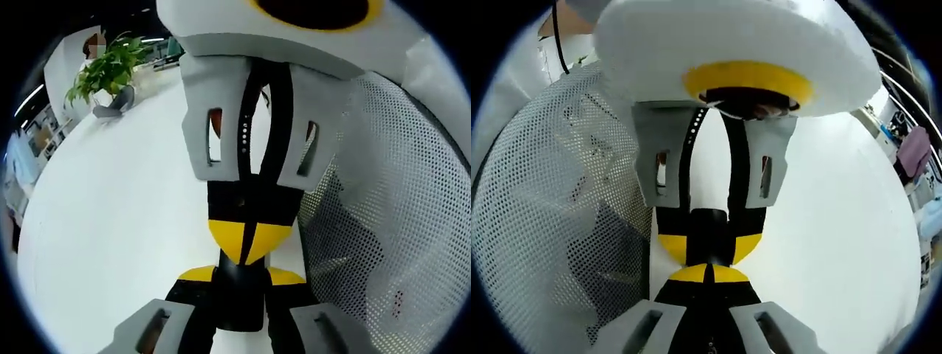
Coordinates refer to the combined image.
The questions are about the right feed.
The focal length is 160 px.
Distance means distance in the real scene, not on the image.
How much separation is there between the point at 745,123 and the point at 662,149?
42 mm

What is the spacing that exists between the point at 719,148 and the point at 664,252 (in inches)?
6.45

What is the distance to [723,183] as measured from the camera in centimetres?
19.4

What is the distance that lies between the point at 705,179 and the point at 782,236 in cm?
11.7

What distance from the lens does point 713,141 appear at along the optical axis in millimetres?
238

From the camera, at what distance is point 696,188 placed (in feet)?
0.61

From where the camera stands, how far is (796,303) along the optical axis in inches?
4.54

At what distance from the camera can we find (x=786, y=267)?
0.460 ft

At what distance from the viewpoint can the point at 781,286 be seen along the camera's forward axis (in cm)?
12.8

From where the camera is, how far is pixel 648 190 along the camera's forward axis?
0.08 m

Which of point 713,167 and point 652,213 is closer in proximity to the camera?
point 652,213

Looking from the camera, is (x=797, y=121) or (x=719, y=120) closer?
(x=719, y=120)

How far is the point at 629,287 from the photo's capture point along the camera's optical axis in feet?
0.39

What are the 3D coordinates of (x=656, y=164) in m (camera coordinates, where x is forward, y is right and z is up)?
(0.077, -0.027, 0.012)

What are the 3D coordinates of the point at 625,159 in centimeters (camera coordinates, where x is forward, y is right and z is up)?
(17.2, -10.3, 3.6)

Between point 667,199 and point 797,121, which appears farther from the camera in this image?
point 797,121

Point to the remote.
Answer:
(708, 225)

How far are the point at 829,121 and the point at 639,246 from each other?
2.056 ft
